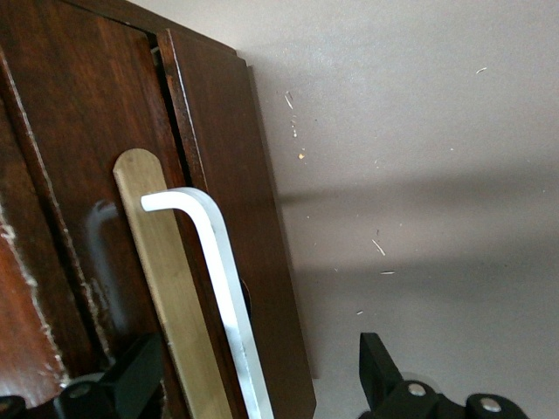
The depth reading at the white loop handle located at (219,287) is 14.8 cm.
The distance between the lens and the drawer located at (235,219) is 21.4 cm.
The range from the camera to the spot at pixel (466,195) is 25.3 cm.
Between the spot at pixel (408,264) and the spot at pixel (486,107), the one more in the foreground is the spot at pixel (486,107).
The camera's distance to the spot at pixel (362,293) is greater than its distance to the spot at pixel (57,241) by 18.5 cm.
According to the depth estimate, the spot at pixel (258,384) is 16.0 cm from the camera.
